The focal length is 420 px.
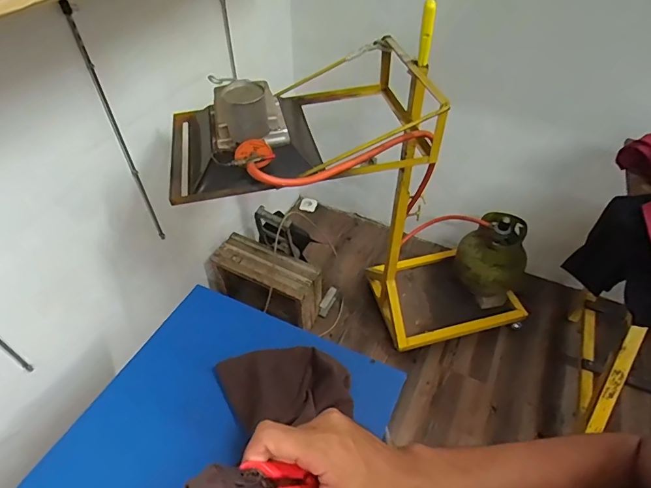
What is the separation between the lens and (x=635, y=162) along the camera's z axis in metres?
1.10

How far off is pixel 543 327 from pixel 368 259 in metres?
0.77

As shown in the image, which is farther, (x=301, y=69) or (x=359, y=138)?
(x=301, y=69)

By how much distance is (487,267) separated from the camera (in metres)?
1.58

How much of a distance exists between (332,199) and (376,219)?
248 mm

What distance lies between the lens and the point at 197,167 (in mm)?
1070

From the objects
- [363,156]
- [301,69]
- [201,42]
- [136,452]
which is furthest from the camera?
[301,69]

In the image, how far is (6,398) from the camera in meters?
1.08

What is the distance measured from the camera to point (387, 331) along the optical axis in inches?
67.27

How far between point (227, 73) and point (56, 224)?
70.9cm

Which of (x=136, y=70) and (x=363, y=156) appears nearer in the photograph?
(x=363, y=156)

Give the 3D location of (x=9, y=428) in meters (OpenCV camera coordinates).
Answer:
(-0.838, 0.491, 1.118)

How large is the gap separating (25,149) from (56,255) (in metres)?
0.28

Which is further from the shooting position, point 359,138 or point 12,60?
point 359,138

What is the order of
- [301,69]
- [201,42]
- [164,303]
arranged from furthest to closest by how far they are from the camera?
[301,69] > [164,303] > [201,42]

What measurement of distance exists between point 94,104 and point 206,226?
74.7 centimetres

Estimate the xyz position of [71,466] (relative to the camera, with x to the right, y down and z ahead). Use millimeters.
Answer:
(-438, 383, 727)

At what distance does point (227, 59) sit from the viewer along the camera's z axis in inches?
53.82

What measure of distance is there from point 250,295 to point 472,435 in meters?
1.00

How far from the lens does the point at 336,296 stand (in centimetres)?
184.8

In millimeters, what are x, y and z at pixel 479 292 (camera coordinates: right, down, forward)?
(607, 191, 1658)

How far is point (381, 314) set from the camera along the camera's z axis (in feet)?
5.70

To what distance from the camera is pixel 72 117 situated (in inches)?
38.54
